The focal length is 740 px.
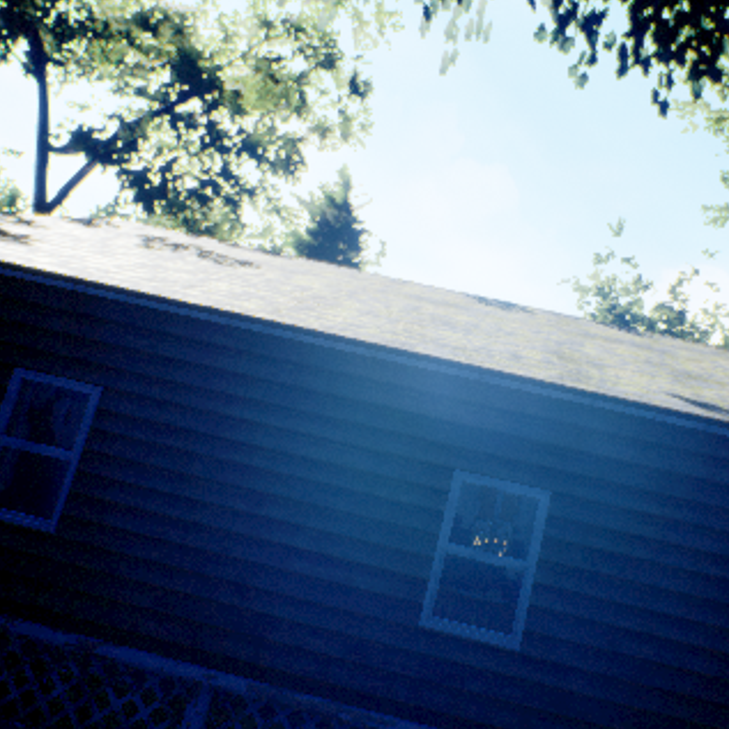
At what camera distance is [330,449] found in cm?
804

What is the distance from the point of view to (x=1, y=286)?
908 centimetres

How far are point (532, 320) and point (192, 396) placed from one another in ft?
17.2

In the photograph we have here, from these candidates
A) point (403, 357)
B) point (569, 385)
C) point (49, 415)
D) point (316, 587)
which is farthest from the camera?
point (49, 415)

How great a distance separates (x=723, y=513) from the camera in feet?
23.5

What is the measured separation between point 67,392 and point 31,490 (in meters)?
1.66

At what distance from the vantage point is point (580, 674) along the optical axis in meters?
7.18

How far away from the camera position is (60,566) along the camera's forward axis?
8.36 metres

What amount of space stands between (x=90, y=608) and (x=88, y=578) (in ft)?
0.98

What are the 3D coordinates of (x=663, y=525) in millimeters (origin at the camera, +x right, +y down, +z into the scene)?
(3092, 1655, 7253)

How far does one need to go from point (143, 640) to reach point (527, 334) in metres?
5.51

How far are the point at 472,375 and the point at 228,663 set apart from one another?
12.8 feet

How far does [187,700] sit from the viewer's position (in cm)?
798

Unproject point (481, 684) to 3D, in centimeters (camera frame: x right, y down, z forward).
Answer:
(121, 317, 735)

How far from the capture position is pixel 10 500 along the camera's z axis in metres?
12.5

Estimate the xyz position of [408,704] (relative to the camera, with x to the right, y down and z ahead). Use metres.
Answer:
(0.48, 3.37, 7.46)

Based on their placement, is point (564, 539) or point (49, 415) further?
point (49, 415)

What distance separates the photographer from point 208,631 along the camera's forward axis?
7.96 metres

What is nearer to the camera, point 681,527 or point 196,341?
point 681,527

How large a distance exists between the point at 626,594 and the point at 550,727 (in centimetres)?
148

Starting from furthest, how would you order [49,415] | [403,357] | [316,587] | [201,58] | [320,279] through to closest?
[201,58], [49,415], [320,279], [316,587], [403,357]

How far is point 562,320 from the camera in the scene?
11887mm

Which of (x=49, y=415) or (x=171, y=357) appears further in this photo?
(x=49, y=415)
